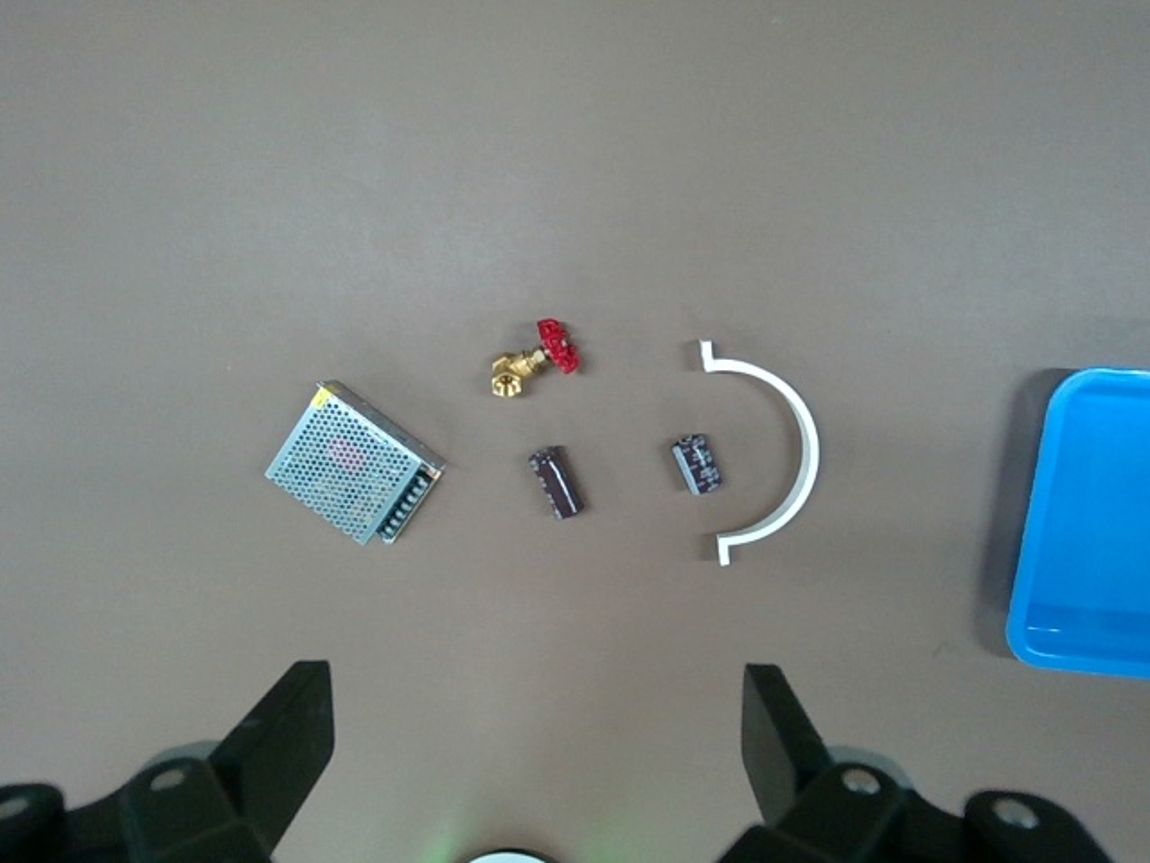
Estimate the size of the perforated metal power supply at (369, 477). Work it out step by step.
Physical span ≈ 12.7 cm
Endpoints: (297, 425), (415, 510)
Apparent span = √((415 − 297)² + (510 − 425)²) = 145 px
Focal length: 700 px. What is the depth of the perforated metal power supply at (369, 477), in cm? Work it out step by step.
Depth = focal length × physical span ÷ apparent span = 700 × 12.7 ÷ 145 = 61.3 cm
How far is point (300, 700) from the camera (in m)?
0.134
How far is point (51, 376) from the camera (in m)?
0.654
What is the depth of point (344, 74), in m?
0.592
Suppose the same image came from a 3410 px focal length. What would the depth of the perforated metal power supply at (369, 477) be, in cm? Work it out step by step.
Depth = focal length × physical span ÷ apparent span = 3410 × 12.7 ÷ 145 = 298.7 cm
